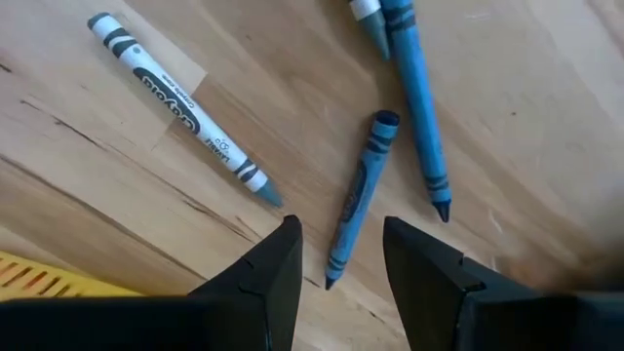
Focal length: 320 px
the blue crayon at pixel <356, 199> sideways correction (millimetres; use signs: + is right) = 5
jaw tips to the blue crayon at pixel <356, 199> forward along the approach axis (millimetres) = 23
